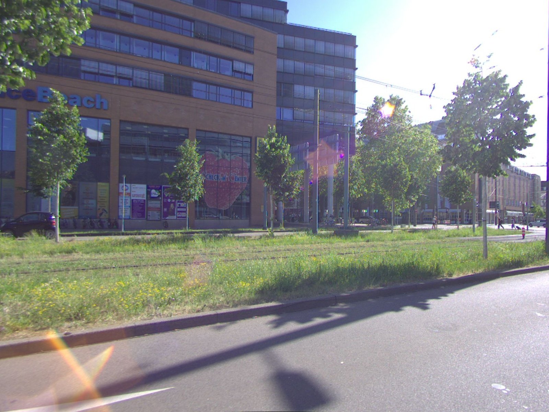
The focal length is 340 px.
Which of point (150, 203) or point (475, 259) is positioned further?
point (150, 203)

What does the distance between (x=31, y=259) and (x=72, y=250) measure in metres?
2.41

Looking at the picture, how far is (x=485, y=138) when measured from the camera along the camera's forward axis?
963 cm

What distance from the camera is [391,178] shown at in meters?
25.3

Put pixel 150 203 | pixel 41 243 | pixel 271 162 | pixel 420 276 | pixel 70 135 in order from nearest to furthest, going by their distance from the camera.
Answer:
pixel 420 276, pixel 41 243, pixel 70 135, pixel 271 162, pixel 150 203

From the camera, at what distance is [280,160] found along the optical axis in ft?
64.0

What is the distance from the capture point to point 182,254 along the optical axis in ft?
39.8

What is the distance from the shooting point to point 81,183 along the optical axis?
32.8 metres

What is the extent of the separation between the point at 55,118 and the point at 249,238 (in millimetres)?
10479

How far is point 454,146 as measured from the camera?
1041cm

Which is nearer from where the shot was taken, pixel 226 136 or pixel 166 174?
pixel 166 174

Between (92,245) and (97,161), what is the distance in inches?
903

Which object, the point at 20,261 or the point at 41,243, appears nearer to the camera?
the point at 20,261

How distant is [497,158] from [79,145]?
16389 millimetres

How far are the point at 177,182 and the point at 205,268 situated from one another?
2151 centimetres

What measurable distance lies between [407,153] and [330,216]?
16.2 meters

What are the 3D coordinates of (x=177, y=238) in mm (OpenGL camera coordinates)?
(-4551, -1439, -15803)

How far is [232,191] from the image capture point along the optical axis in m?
39.6

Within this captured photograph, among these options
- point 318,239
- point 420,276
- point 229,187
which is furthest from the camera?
point 229,187

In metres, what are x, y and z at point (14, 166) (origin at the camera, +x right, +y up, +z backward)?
(-23.32, 3.43, -30.47)

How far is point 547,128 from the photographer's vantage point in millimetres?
11653

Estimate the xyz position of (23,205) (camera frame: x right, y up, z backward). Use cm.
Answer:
(-2283, 0, -3085)

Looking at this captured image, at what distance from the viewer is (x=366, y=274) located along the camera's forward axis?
269 inches
